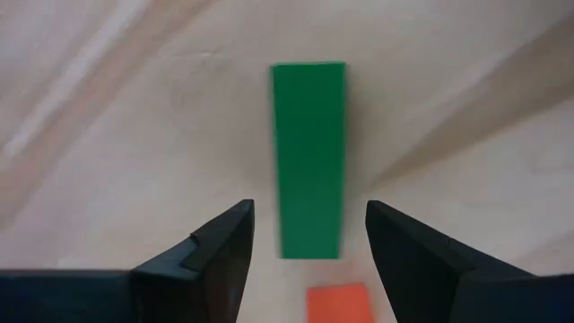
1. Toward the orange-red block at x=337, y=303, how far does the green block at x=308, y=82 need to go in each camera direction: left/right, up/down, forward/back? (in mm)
16 mm to the right, then 90 mm down, then 37 mm forward
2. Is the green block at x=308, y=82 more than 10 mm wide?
yep
